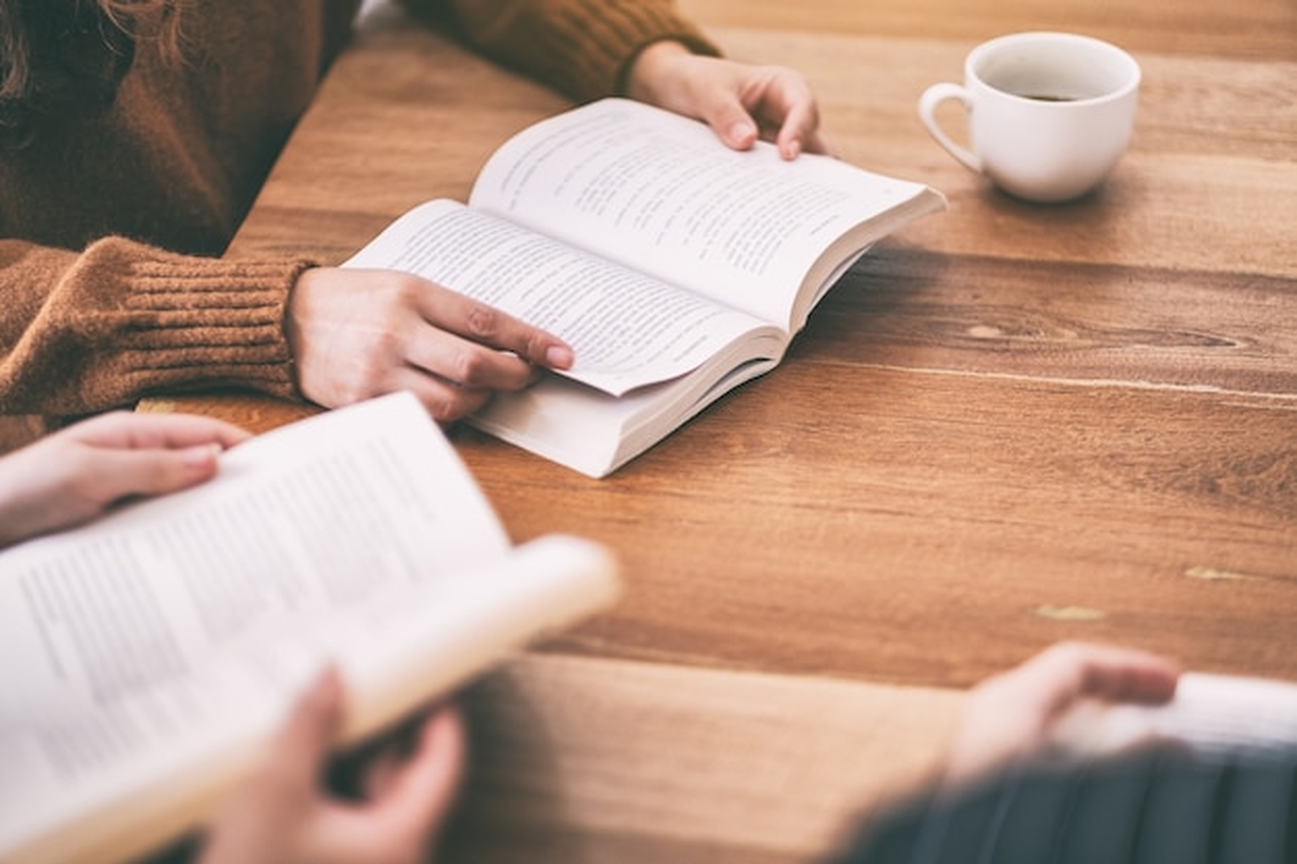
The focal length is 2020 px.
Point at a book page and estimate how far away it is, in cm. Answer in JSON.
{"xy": [690, 204], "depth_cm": 90.5}
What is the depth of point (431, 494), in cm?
74.4
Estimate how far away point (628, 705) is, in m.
0.73
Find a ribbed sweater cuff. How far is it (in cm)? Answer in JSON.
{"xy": [193, 322], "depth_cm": 84.8}
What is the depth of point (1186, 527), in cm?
78.8
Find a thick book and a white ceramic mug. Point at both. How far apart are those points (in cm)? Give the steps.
Thick book: at (645, 266), depth ~ 88.8 cm
White ceramic mug: at (1041, 112), depth ~ 90.6 cm
Gap across the image ~ 19.1 cm
Depth gap = 90.6 - 88.8 = 1.8 cm
Distance = sqrt(gap across the image**2 + depth gap**2) = sqrt(19.1**2 + 1.8**2) = 19.2 cm
